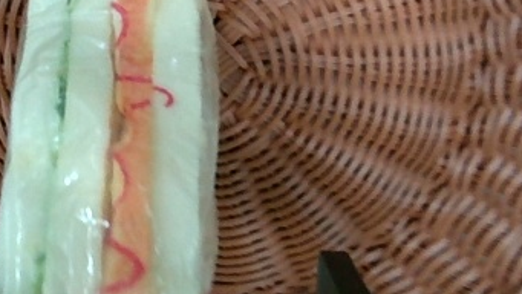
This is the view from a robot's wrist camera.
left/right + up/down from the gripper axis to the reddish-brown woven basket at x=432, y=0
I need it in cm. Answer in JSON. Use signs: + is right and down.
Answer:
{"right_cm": 10.2, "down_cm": -6.7}
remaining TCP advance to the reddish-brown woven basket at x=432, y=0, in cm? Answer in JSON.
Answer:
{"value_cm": 6.7}
